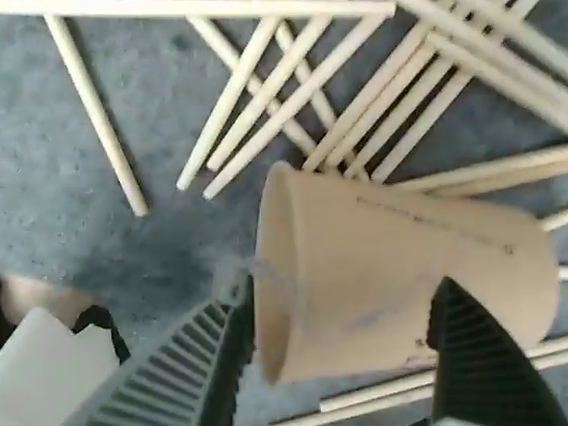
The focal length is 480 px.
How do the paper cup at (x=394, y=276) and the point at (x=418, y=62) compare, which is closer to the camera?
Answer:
paper cup at (x=394, y=276)
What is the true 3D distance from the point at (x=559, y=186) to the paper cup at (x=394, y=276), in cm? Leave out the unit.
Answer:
10.9
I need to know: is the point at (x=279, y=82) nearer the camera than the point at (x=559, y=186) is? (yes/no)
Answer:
yes
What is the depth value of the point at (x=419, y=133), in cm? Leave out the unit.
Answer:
18.4
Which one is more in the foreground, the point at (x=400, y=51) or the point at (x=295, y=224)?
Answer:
point at (x=295, y=224)
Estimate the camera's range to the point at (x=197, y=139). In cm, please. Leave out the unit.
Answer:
18.2
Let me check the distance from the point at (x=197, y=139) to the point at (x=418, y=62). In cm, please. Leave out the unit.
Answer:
8.5
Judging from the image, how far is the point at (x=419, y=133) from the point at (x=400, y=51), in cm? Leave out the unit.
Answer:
3.2
